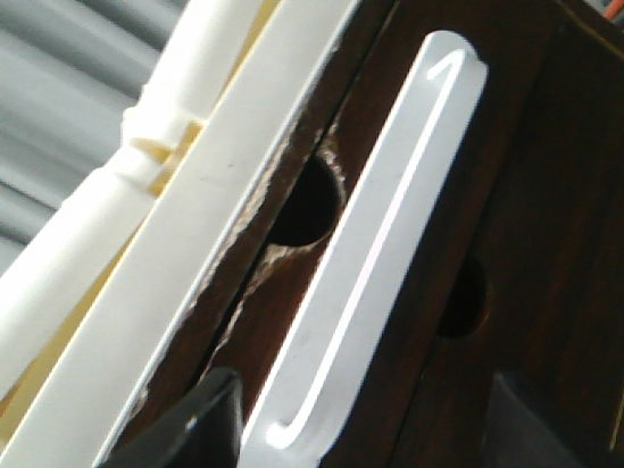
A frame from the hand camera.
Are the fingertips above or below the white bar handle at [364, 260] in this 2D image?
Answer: below
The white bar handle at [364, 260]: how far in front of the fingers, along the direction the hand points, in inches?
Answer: 3 in
